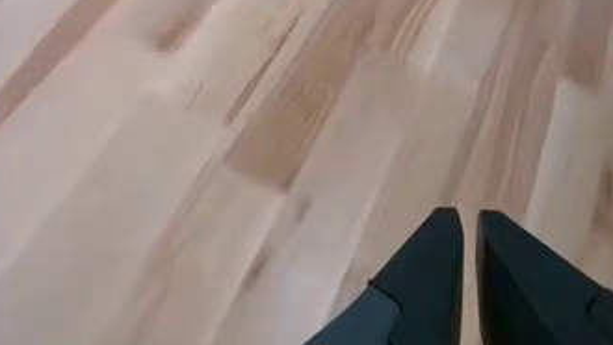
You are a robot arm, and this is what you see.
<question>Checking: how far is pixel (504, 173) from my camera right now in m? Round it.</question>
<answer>Looks like 0.36 m.</answer>
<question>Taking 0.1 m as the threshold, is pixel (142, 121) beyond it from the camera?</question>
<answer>Yes</answer>
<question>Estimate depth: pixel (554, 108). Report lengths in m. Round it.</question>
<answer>Approximately 0.39 m.</answer>
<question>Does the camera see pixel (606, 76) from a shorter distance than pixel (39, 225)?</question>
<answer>No</answer>
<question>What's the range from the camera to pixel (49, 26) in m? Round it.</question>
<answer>Roughly 0.34 m.</answer>
